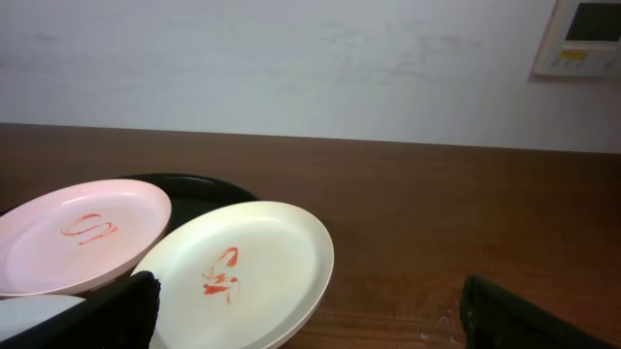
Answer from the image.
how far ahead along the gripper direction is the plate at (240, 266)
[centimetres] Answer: 16.5
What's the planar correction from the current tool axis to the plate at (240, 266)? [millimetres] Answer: left by 66 and down by 135
